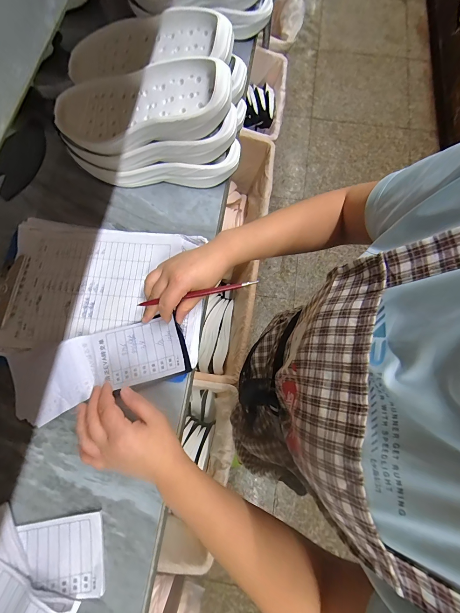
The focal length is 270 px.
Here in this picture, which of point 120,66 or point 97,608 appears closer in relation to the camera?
point 97,608

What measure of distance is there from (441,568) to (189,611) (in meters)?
1.39

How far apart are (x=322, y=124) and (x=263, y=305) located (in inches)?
51.95

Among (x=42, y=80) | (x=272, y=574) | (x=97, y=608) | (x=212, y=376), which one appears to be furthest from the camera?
(x=212, y=376)

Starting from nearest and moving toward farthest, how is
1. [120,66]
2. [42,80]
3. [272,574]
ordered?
[272,574]
[120,66]
[42,80]

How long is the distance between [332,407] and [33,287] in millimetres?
444

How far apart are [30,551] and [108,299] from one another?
32.2 centimetres

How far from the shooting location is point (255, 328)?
1.38 metres

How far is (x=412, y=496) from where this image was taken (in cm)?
16.4

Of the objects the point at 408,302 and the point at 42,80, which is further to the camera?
the point at 42,80

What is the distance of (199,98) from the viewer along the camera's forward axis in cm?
37.4

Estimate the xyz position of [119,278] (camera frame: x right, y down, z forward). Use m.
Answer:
(-0.170, -0.043, 0.420)

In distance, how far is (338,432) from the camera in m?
0.21

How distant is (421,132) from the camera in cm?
172.6

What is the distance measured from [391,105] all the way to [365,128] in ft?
0.82

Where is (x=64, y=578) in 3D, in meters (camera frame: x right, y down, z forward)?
(-0.197, 0.324, 0.325)

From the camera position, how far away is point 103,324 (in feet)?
1.32

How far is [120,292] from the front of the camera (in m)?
0.41

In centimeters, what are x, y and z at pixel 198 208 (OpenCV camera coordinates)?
(-5.4, -16.9, 47.3)

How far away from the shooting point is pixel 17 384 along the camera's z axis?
384mm

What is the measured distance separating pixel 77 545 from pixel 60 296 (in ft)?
1.06

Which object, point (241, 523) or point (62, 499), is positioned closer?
point (241, 523)

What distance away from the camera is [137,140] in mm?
409
